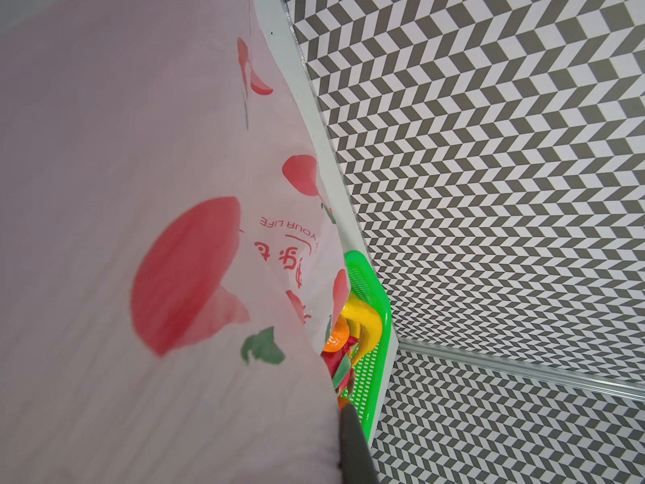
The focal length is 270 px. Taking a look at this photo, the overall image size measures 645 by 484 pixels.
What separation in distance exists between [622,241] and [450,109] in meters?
0.361

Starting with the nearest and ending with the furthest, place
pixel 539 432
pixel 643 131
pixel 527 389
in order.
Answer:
pixel 643 131
pixel 539 432
pixel 527 389

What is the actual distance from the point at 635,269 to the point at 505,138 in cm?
33.0

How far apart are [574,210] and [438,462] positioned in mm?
677

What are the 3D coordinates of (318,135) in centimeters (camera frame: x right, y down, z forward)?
(-0.3, -18.1, 51.7)

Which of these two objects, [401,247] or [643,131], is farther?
[401,247]

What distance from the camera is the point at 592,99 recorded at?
367 millimetres

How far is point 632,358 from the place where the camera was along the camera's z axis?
22.71 inches

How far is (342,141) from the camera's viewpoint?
554 mm

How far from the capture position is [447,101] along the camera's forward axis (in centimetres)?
44.2

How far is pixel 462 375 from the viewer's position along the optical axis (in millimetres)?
823

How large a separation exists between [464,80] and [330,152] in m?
0.236

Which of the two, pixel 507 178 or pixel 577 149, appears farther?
pixel 507 178

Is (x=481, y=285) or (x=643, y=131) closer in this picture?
(x=643, y=131)

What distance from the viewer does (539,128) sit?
409 millimetres

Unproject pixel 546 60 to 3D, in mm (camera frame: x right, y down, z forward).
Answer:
(297, -224, 368)

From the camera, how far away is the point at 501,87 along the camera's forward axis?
404 mm

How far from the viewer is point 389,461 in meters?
0.743

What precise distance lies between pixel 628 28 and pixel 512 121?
0.132 meters

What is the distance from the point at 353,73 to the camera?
475 millimetres

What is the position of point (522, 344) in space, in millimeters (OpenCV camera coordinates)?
(544, 261, 701)

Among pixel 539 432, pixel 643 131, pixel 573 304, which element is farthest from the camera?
pixel 539 432

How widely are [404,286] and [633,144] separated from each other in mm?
491
